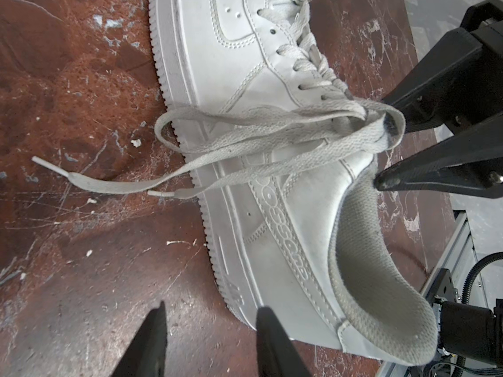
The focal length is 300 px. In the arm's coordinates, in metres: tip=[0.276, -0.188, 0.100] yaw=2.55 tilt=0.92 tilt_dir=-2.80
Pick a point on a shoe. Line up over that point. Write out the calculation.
Shoe: at (279, 139)
Spot straight below the gripper: (104, 286)
Gap right in the picture ≈ 0.062 m
Gap up in the picture ≈ 0.072 m
Picture right, in the arm's axes = (cos(yaw), sin(yaw)) = (cos(2.55), sin(2.55)) = (-0.830, 0.558)
Picture up, in the arm's axes = (-sin(yaw), cos(yaw)) = (-0.558, -0.830)
Move = gap right * picture right + gap up * picture up = 0.062 * (-0.830, 0.558) + 0.072 * (-0.558, -0.830) = (-0.092, -0.025) m
Target = tip + move = (0.276, -0.188) + (-0.092, -0.025) = (0.184, -0.213) m
Distance to move = sqrt((-0.092)^2 + (-0.025)^2) = 0.095 m
Lined up to begin with (within 0.02 m)? 0.095 >= 0.02, so no
